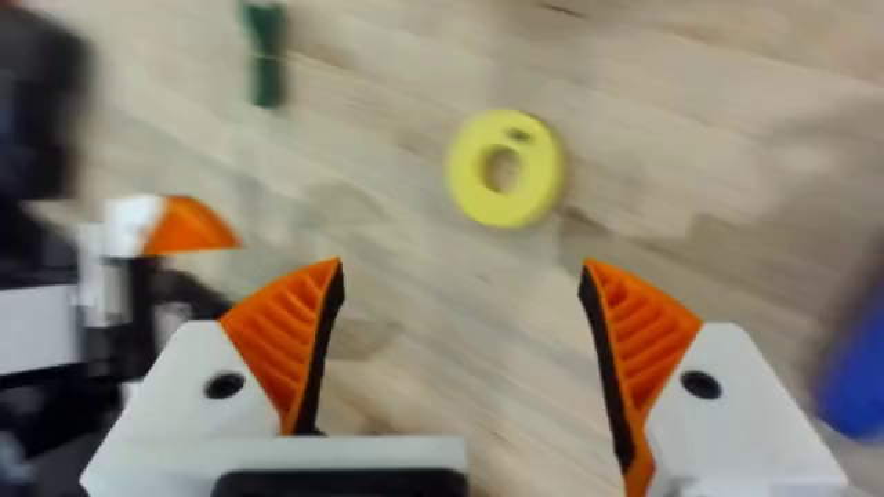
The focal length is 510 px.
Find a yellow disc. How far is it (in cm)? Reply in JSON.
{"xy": [502, 130], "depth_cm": 37.8}
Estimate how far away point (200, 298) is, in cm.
58.6
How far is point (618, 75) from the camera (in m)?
0.348
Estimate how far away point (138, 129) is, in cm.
61.8
